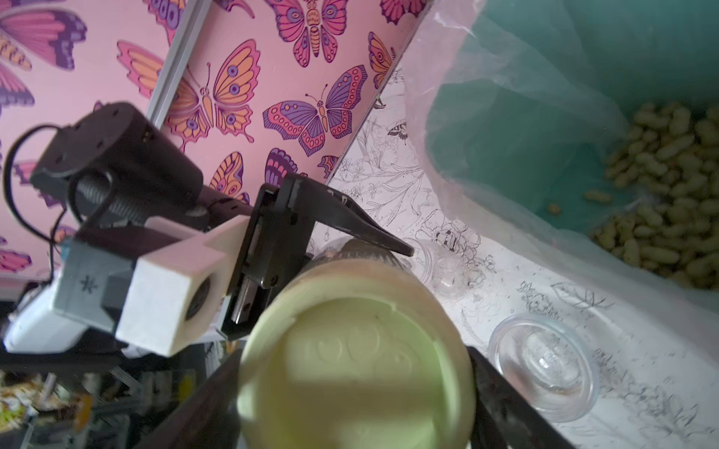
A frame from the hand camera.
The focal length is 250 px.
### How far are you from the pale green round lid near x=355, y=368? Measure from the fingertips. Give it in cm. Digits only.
1.0

